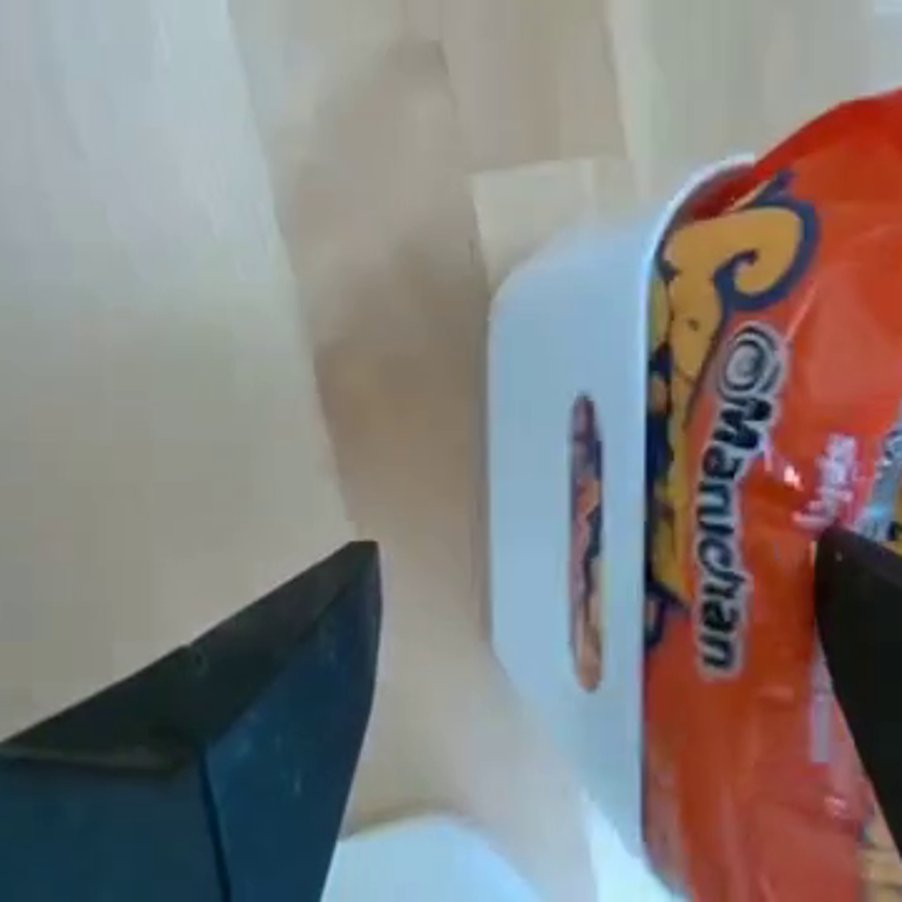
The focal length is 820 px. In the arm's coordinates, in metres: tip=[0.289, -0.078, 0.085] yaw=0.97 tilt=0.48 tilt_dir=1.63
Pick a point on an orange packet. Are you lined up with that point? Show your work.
Orange packet: pixel (828, 286)
Spot straight below the gripper: (407, 502)
Offset right in the image ≈ 0.023 m
Offset up in the image ≈ 0.039 m
Image right, in the arm's axes = (cos(yaw), sin(yaw)) = (cos(0.97), sin(0.97)) = (0.565, 0.825)
Image up, in the arm's axes = (-sin(yaw), cos(yaw)) = (-0.825, 0.565)
Move = offset right × image right + offset up × image up = 0.023 × (0.565, 0.825) + 0.039 × (-0.825, 0.565) = (-0.019, 0.041) m
New position = tip + move = (0.289, -0.078) + (-0.019, 0.041) = (0.270, -0.037) m
Length of the move = √((-0.019)² + 0.041²) = 0.045 m
Lined up (within 0.02 m)? 0.045 ≥ 0.02, so no
